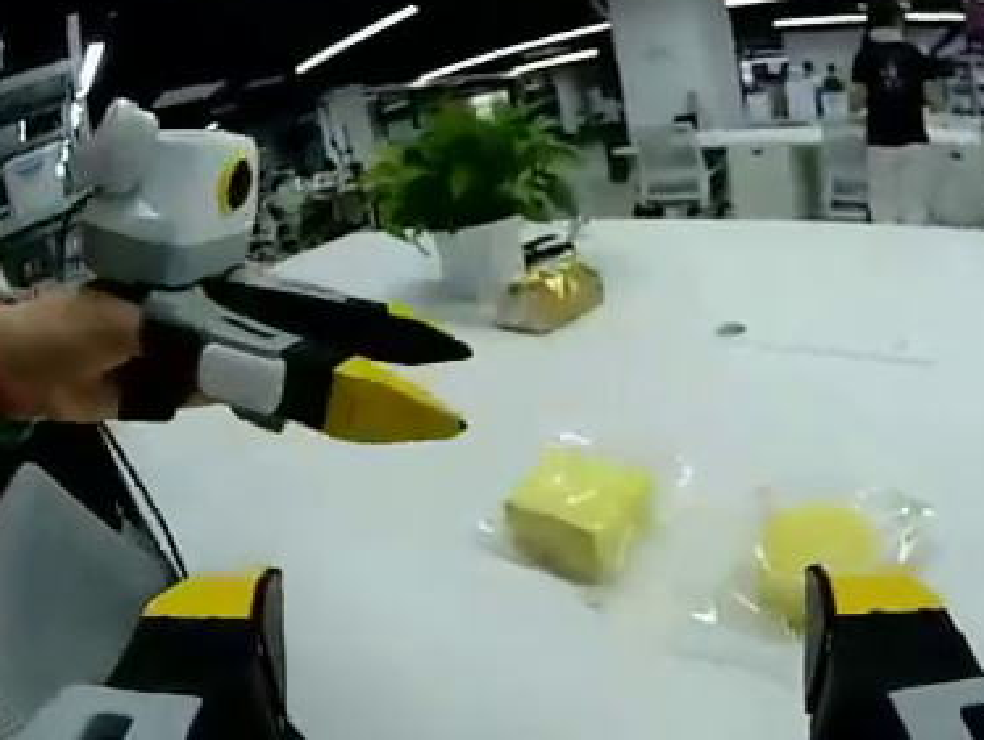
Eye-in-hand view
In reality, the square block seen at (580, 506) is 9.1cm wide.
The round block seen at (816, 549) lies at a distance from the square block seen at (580, 506) of about 15.3cm.
